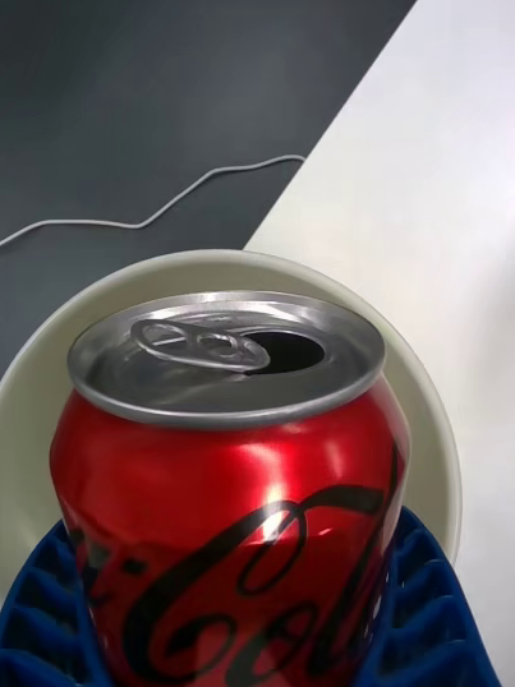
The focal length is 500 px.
Question: Let me check the distance from point x=31, y=180 to point x=180, y=160. I need it in feet. Return JSON.
Answer: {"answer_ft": 1.3}

Question: which is nearer, point x=510, y=35 or point x=31, y=180
Return JSON.
Answer: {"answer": "point x=510, y=35"}

Question: Measure point x=272, y=248 to point x=129, y=5, straight line. I need it in feet. Return JSON.
Answer: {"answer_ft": 4.2}

Question: Quick one: depth of point x=272, y=248 in feet? Return JSON.
Answer: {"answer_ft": 1.6}

Question: For this image, determine the depth of point x=210, y=167. I need it in feet. Return JSON.
Answer: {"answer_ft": 4.2}

Question: Who is nearer to the camera, point x=180, y=160 or point x=461, y=240? Return JSON.
Answer: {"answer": "point x=461, y=240"}

